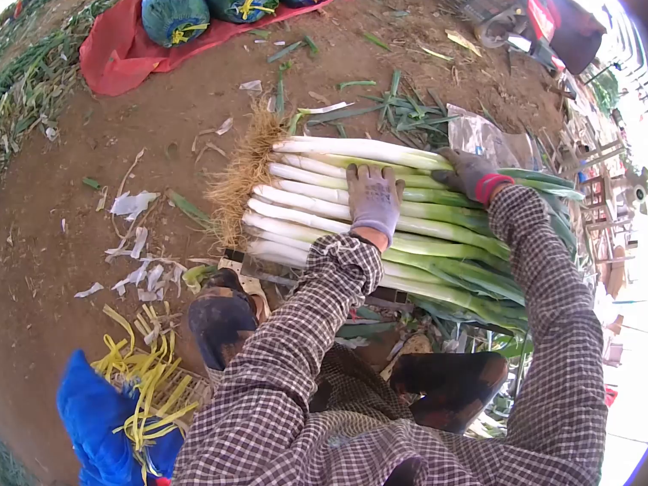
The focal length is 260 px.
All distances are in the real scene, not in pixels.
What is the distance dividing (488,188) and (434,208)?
10.5 centimetres

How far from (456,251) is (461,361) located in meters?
0.309

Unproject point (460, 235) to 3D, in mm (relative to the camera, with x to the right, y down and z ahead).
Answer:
(240, -14, 417)

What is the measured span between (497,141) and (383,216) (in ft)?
3.713

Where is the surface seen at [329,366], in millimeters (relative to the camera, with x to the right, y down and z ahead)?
(20, 324, 638)

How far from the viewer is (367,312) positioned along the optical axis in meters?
0.822

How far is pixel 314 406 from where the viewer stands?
0.398 m

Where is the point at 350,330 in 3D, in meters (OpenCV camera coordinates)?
(0.091, 0.288, 0.831)

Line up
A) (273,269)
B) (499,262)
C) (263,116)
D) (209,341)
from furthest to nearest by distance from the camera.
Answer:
(273,269) > (263,116) > (499,262) > (209,341)

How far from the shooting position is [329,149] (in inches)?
18.24

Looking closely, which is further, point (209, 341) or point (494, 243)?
point (494, 243)

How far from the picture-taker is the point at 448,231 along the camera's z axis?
42.1 centimetres

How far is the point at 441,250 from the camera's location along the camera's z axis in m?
0.422

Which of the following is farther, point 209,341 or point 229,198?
point 229,198

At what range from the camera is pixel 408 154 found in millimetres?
450

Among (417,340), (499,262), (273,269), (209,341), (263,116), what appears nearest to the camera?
(209,341)

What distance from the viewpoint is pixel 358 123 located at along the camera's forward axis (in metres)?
0.939

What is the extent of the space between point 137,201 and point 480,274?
998mm

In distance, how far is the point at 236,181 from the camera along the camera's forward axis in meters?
0.425

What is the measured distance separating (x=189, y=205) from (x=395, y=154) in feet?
2.162

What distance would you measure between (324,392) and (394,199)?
364 mm

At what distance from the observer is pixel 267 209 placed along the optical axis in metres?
0.444
